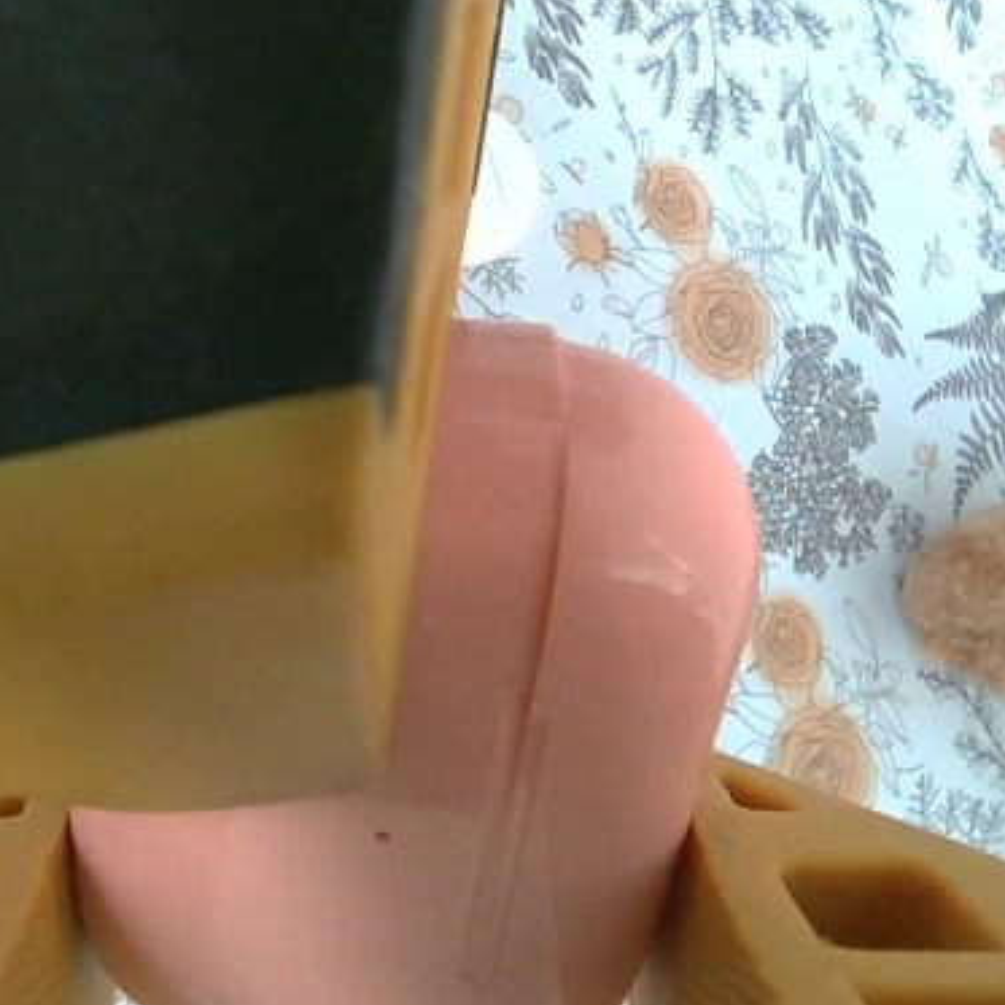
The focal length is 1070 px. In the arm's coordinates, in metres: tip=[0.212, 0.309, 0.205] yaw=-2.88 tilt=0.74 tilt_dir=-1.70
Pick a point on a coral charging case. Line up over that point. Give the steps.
Coral charging case: pixel (451, 914)
Where the gripper would land: (373, 807)
Gap right in the picture ≈ -0.004 m
Gap up in the picture ≈ -0.003 m
Picture right, in the arm's axes = (cos(yaw), sin(yaw)) = (cos(-2.88), sin(-2.88)) = (-0.966, -0.259)
Picture up, in the arm's axes = (-sin(yaw), cos(yaw)) = (0.259, -0.966)
Move = gap right * picture right + gap up * picture up = -0.004 * (-0.966, -0.259) + (-0.003) * (0.259, -0.966) = (0.003, 0.004) m
New position = tip + move = (0.212, 0.309) + (0.003, 0.004) = (0.215, 0.313) m
Distance to move = sqrt(0.003^2 + 0.004^2) = 0.005 m
Lined up before the move (within 0.02 m)? 0.005 < 0.02, so yes
